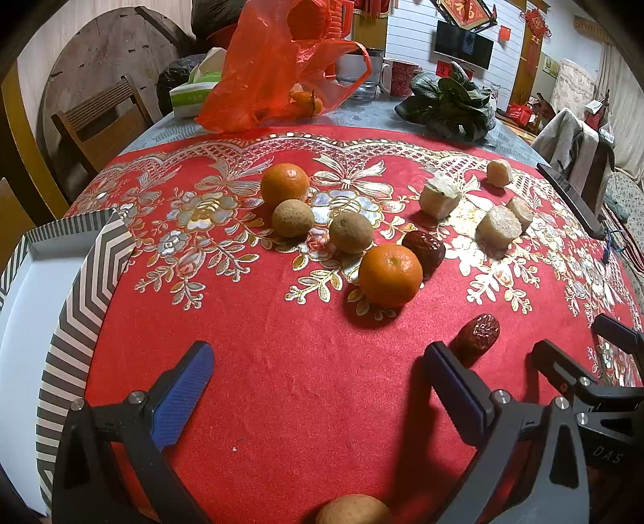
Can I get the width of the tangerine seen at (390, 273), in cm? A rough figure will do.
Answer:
roughly 3 cm
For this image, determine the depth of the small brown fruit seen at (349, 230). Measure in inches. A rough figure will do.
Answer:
roughly 5 in
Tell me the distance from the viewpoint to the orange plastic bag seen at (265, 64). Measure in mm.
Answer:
roughly 195 mm
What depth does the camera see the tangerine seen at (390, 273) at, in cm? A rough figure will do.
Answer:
roughly 11 cm
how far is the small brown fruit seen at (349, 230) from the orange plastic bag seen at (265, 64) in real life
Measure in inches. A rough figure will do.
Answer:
roughly 9 in
